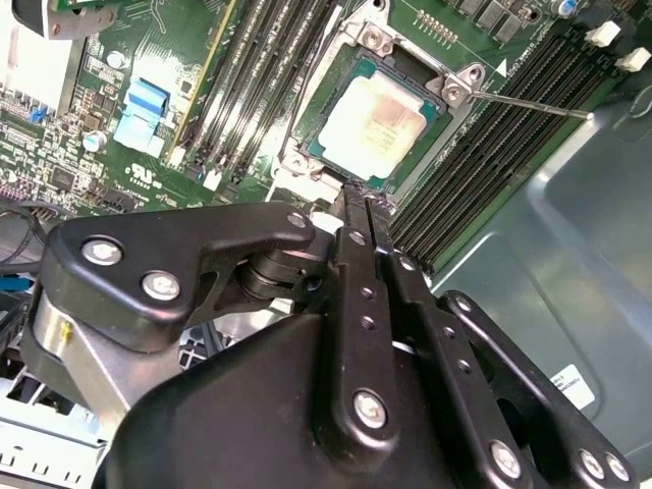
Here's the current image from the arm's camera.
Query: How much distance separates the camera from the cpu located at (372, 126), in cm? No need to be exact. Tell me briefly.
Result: The cpu located at (372, 126) lies at roughly 20 cm from the camera.
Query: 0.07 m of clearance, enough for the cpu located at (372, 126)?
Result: yep
